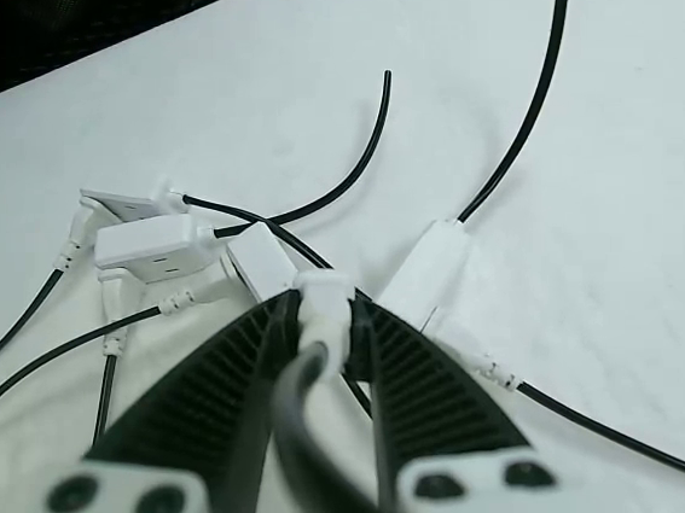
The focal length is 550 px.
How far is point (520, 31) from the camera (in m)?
0.288
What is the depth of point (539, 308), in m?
0.215
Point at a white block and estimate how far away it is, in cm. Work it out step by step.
Pixel: (260, 258)
Edges: (241, 275), (283, 249)
Span in pixels = √((283 − 241)² + (275 − 249)²) = 49 px
True span ≈ 2.0 cm
Distance from the camera = focal length × true span / span in pixels = 550 × 2.0 / 49 = 22.4 cm
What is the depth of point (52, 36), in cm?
64.2
